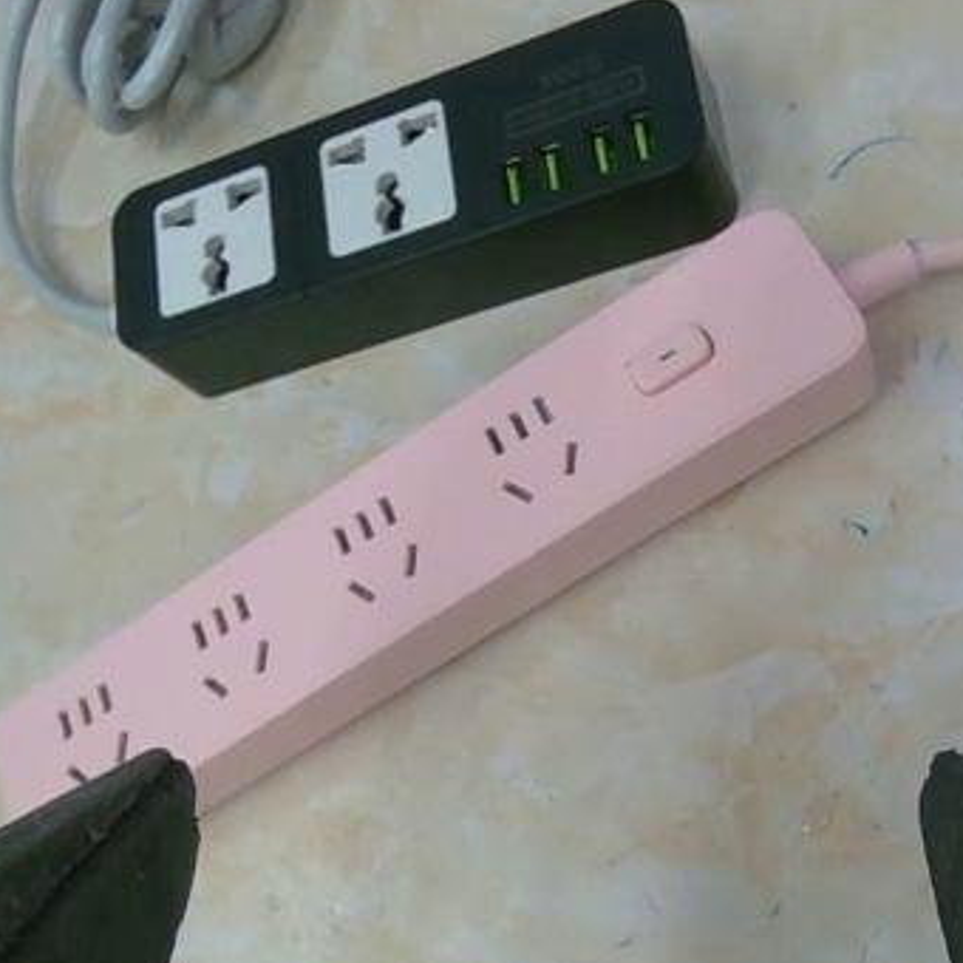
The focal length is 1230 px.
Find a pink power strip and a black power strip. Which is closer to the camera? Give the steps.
Pink power strip: at (709, 372), depth ≈ 25.9 cm
Black power strip: at (519, 174), depth ≈ 28.7 cm
Depths: 25.9 < 28.7
Closer: pink power strip
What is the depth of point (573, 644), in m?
0.288
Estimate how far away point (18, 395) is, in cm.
36.1
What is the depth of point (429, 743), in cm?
29.4
